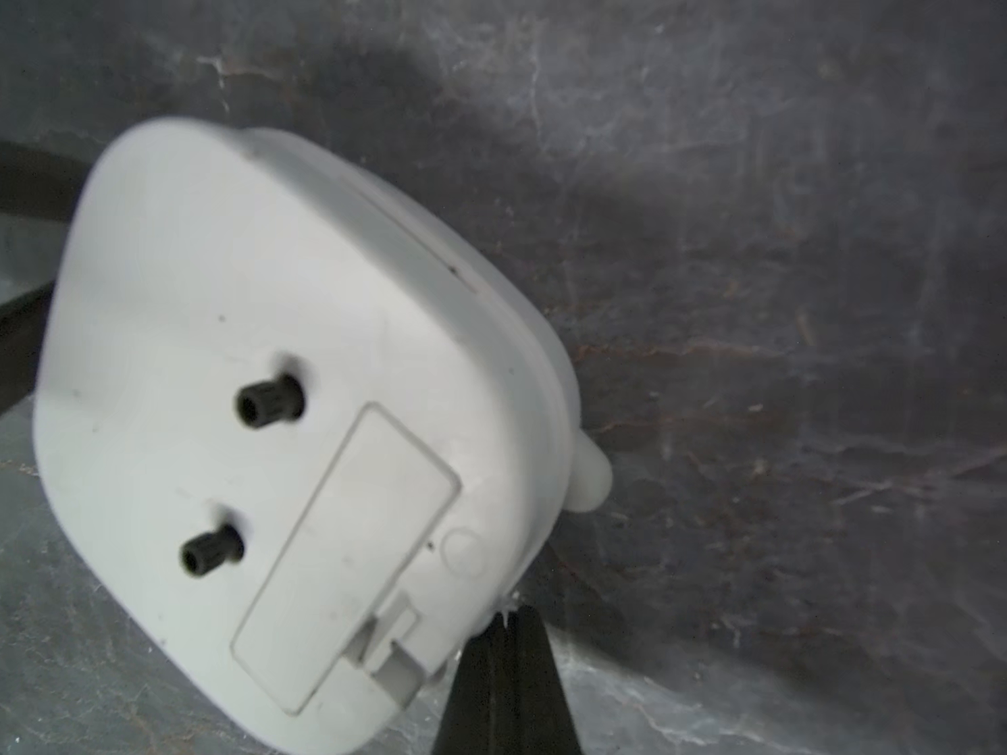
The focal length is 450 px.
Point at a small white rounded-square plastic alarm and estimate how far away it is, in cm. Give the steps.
Position in the image: (318, 454)
Opposite edges: (77, 208), (488, 619)
Span in pixels = √((488 - 77)² + (619 - 208)²) = 581 px
Physical span ≈ 9.4 cm
Distance from the camera = focal length × physical span / span in pixels = 450 × 9.4 / 581 = 7.3 cm
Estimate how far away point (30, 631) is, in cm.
18.3
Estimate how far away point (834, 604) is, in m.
0.09
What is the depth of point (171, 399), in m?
0.08
